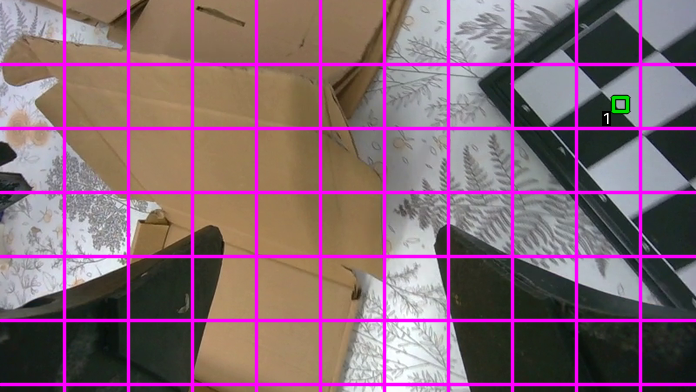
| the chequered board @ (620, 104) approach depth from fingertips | 4.0 inches |
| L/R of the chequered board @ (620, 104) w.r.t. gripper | Right |
